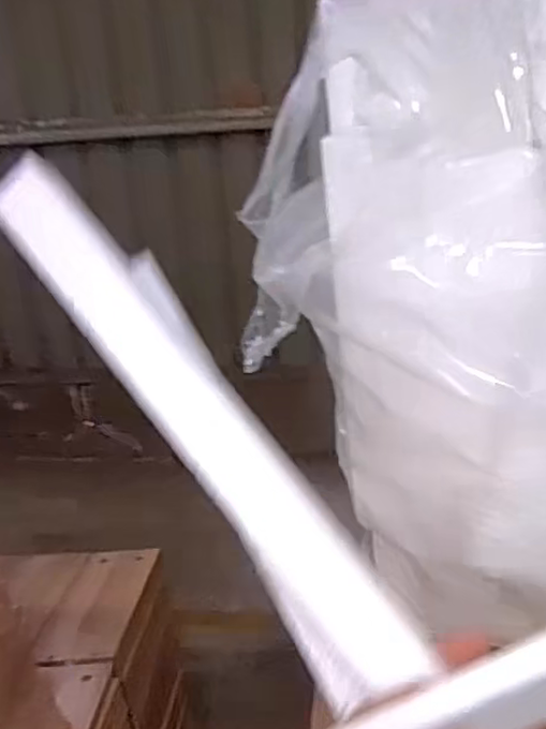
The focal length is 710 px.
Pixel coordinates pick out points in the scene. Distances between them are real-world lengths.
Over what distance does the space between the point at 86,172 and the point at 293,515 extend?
63.2 cm

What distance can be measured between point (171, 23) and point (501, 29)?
0.484 m

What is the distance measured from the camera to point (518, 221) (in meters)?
0.292

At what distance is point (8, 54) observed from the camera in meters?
0.793

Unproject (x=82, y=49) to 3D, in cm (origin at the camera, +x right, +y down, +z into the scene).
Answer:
(-18.2, -29.2, 77.8)

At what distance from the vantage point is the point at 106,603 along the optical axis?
1.123m

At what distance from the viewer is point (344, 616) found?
24.8cm

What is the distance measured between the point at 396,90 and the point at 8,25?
0.572 meters

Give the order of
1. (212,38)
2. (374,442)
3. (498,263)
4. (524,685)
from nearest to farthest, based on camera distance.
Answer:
(524,685)
(498,263)
(374,442)
(212,38)

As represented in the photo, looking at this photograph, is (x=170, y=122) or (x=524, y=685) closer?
(x=524, y=685)

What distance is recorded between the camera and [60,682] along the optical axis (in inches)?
35.83

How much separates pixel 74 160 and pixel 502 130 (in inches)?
22.89

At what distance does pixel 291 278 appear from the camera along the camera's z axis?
34.1 cm

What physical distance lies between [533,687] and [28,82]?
2.527ft

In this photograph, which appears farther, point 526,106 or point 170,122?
point 170,122

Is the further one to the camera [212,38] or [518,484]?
[212,38]

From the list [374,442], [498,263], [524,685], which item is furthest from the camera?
[374,442]

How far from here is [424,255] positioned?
304 mm

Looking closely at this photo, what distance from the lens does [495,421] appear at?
306 millimetres

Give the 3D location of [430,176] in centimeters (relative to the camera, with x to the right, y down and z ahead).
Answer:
(6.6, -7.4, 31.2)

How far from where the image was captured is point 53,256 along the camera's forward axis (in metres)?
0.292

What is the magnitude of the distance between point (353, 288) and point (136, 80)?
540 millimetres

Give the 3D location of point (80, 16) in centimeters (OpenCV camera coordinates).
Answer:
(-17.9, -31.8, 77.0)
